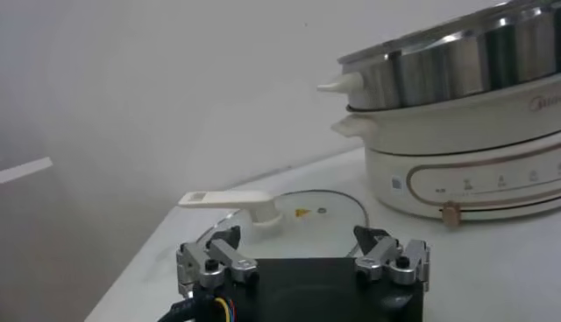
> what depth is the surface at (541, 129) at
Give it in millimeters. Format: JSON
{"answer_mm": 274}
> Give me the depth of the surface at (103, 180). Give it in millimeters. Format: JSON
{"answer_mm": 766}
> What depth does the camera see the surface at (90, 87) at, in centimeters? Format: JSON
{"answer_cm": 70.0}
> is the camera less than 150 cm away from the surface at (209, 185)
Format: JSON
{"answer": true}
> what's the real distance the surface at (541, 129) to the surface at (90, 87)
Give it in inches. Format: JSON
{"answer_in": 33.3}
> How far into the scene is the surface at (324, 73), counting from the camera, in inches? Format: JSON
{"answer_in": 27.7}
